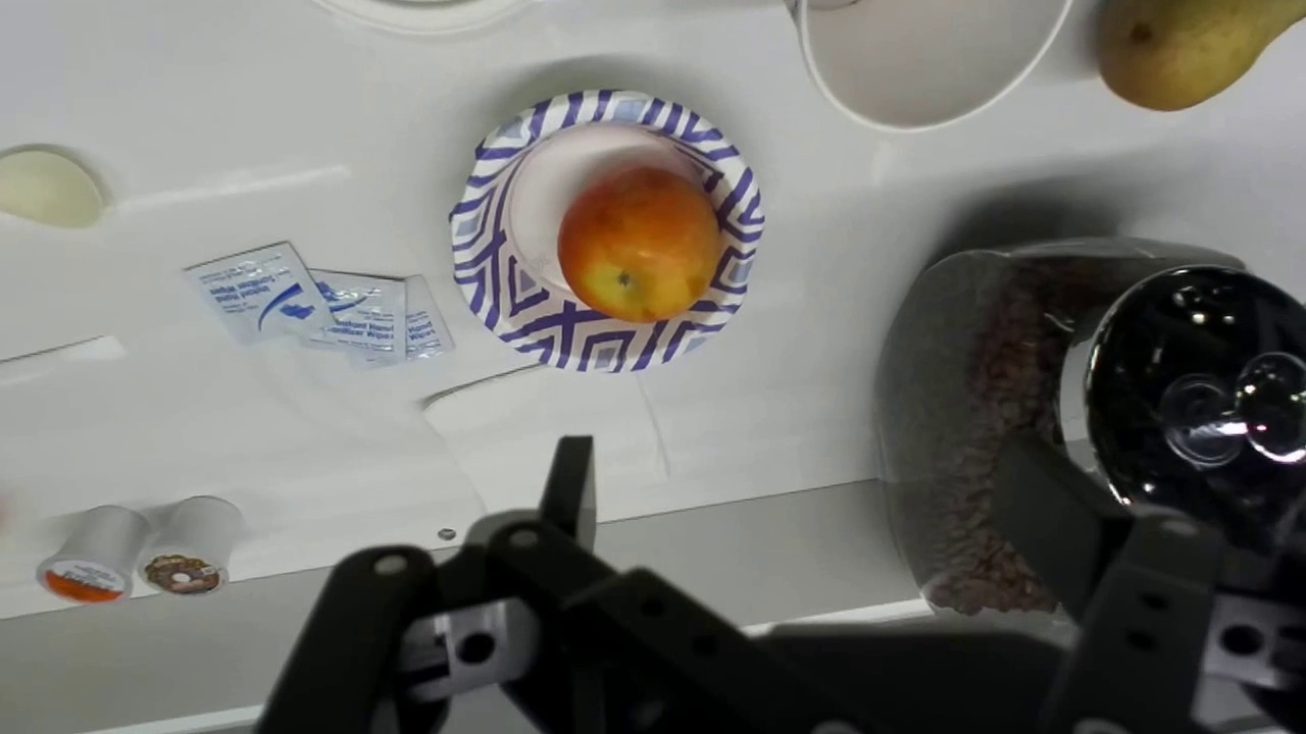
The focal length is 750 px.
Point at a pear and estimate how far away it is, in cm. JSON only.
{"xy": [1181, 47], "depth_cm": 30.3}
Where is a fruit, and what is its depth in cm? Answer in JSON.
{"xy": [637, 232], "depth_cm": 32.8}
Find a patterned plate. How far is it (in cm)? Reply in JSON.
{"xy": [528, 307], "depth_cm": 38.2}
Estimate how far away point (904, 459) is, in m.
0.437
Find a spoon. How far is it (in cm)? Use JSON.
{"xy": [47, 185], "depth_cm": 33.9}
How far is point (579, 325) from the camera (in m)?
0.396
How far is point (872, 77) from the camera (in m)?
0.252
